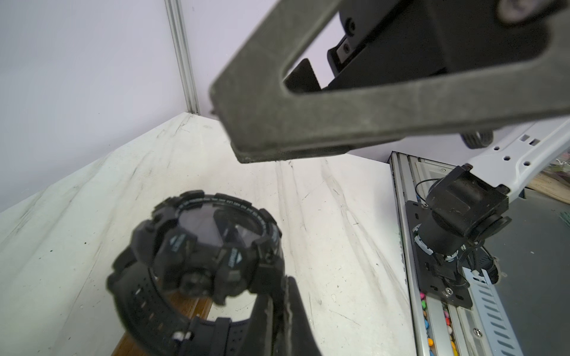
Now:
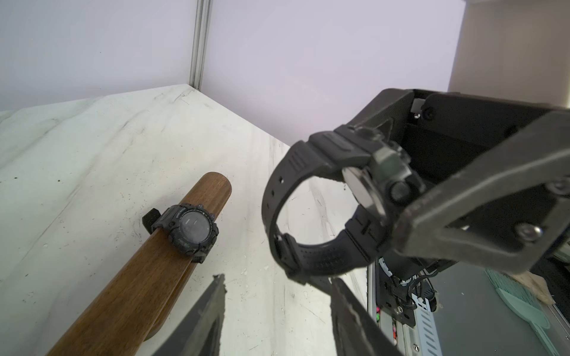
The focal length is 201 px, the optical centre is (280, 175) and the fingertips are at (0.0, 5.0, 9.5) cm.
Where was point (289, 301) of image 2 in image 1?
[316, 309]
